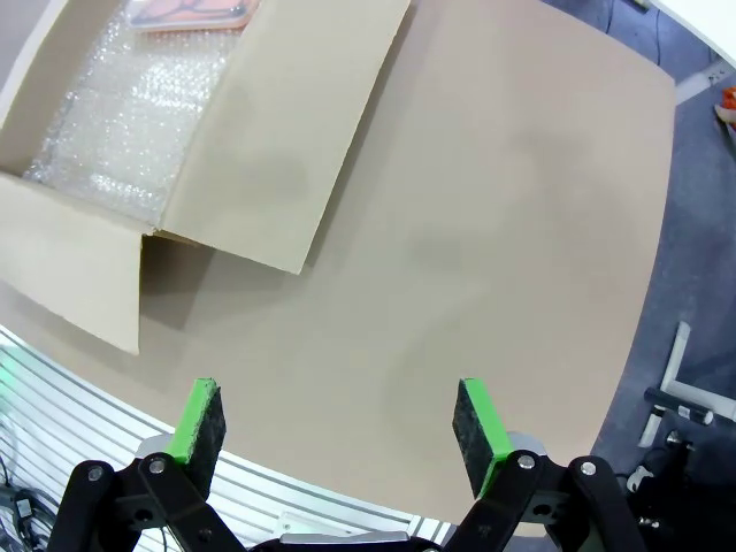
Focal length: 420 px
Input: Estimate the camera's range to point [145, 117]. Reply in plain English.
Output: From the look of it, point [145, 117] is 37.5 centimeters from the camera.
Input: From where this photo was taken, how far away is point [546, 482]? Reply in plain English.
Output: Seen from the camera, point [546, 482] lies at a depth of 9.4 centimeters.
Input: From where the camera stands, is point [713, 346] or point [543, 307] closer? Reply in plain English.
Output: When point [713, 346] and point [543, 307] are compared by distance to the camera, the closer is point [543, 307].
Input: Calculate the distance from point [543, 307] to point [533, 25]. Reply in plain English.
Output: Taking depth into account, point [543, 307] and point [533, 25] are 32.1 centimeters apart.
